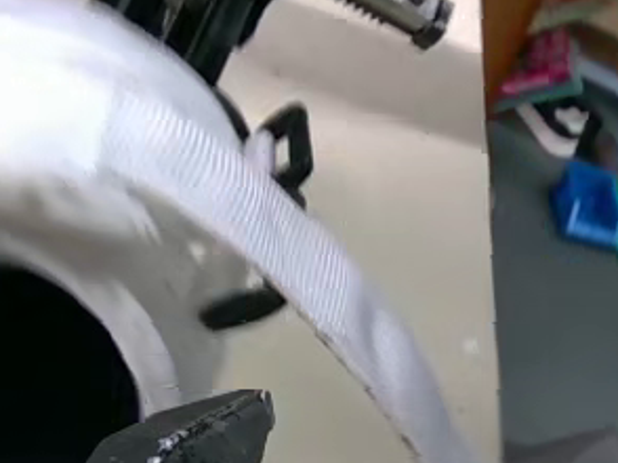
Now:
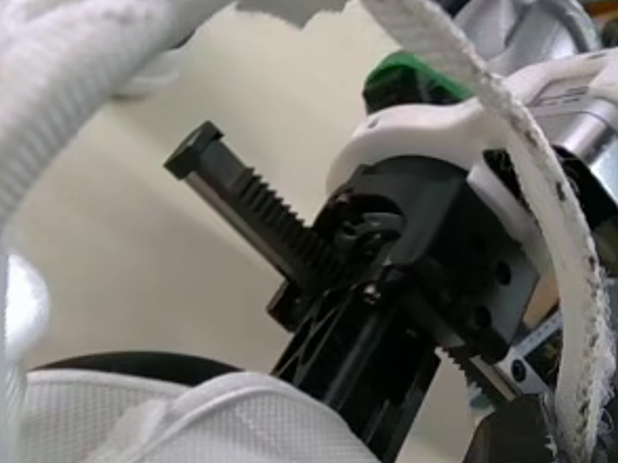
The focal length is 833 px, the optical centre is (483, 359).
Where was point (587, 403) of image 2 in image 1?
moved
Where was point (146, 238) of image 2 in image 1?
out of view
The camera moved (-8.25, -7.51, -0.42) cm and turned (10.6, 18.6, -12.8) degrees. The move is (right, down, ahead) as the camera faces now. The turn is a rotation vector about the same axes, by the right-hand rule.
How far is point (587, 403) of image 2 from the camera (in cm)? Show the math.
Same point in image 1: it moved, so can't triangulate
Estimated depth ≈ 8.2 cm
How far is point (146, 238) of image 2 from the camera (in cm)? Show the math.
Same point in image 1: out of view, so can't triangulate
Estimated depth ≈ 25.8 cm
